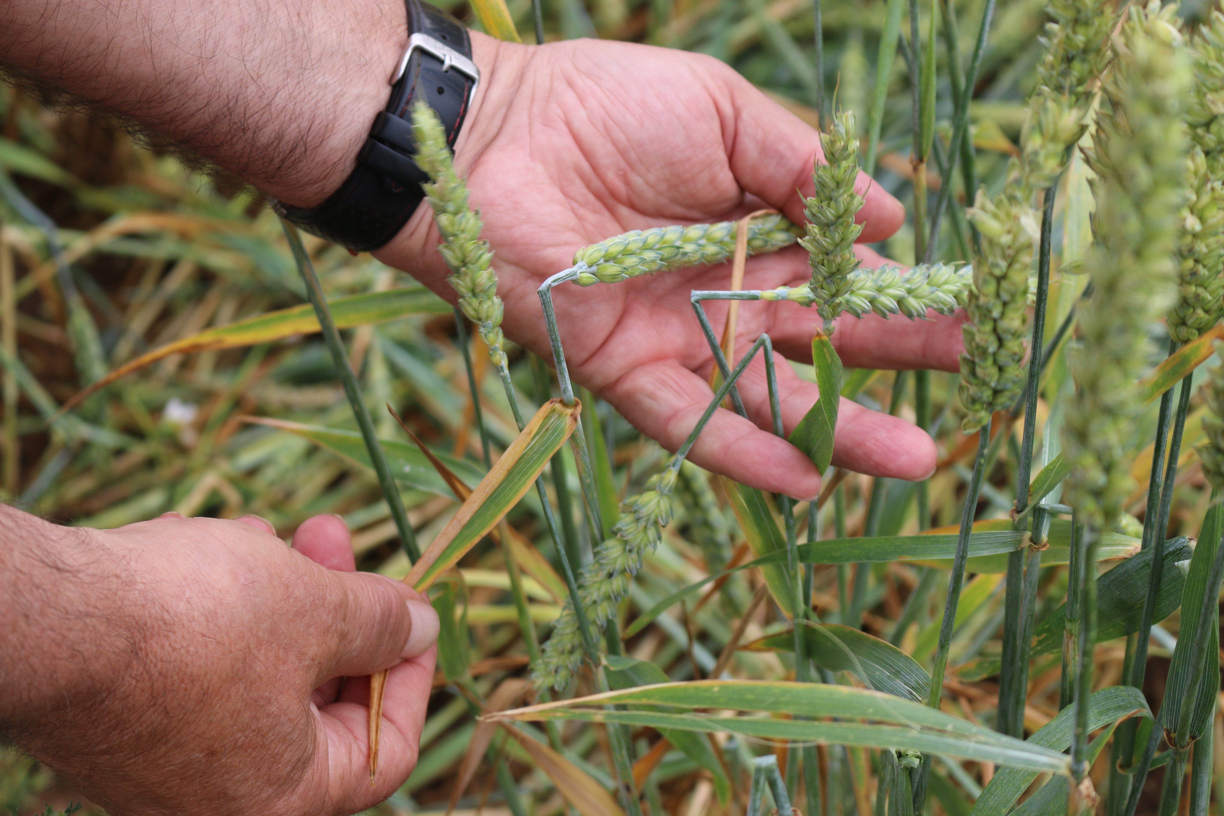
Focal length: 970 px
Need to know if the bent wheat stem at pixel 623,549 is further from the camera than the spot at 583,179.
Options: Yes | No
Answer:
No
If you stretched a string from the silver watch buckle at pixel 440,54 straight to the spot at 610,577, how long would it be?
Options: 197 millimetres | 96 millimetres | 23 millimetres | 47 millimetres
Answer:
197 millimetres
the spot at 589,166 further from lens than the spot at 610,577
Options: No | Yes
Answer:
Yes
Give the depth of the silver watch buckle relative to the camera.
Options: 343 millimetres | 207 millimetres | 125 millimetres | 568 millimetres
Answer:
343 millimetres
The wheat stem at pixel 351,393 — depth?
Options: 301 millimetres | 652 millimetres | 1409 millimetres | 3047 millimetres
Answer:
301 millimetres
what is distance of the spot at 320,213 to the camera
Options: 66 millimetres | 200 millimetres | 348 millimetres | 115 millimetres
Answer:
348 millimetres
